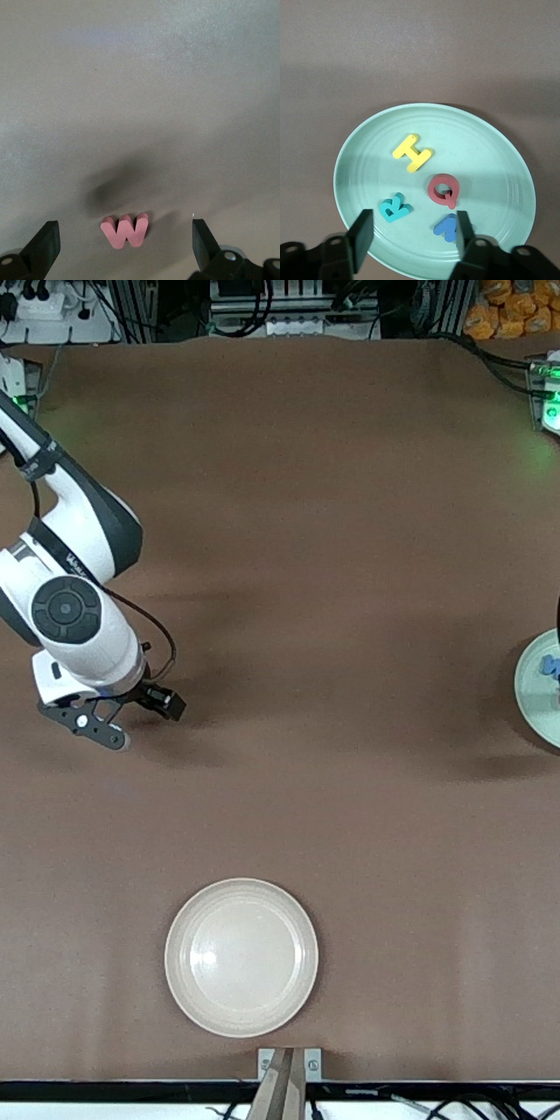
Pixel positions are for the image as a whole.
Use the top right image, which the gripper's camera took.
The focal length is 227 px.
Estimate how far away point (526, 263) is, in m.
0.098
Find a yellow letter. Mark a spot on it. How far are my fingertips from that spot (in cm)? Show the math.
Where the fingertips would meet: at (414, 227), depth ~ 16.4 cm
Yellow letter: at (412, 153), depth ~ 22.5 cm
Forward = object depth - fingertip depth = 22.5 - 16.4 = 6.1 cm
Right of the fingertips ~ -0.6 cm
Down from the fingertips ~ -5.2 cm
Distance = sqrt(forward**2 + right**2 + down**2) = sqrt(6.1**2 + (-0.6)**2 + (-5.2)**2) = 8.0 cm
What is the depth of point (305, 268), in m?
0.102
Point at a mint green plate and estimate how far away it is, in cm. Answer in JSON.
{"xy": [491, 175], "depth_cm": 22.2}
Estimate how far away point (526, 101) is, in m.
0.200
